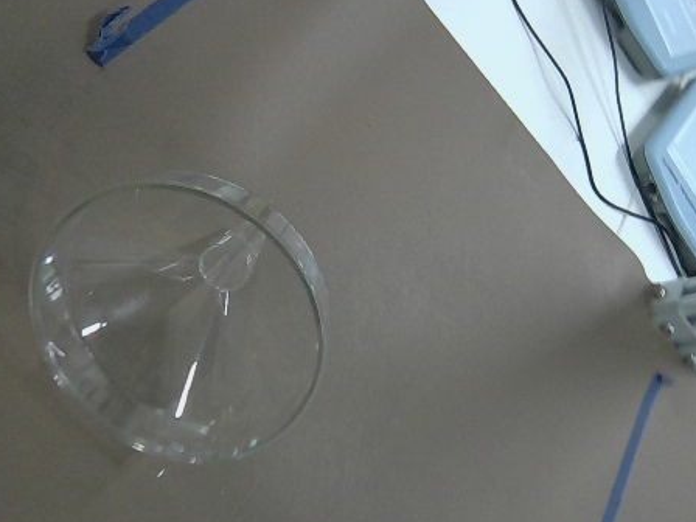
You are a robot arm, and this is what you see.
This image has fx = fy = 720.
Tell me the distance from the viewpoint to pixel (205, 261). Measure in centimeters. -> 33.7 centimeters
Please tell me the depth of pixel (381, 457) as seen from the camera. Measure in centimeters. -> 36.8 centimeters
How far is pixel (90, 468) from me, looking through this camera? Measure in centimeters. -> 28.6 centimeters
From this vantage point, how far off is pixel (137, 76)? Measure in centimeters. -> 34.1 centimeters
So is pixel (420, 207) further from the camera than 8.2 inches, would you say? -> yes
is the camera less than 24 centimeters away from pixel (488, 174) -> no
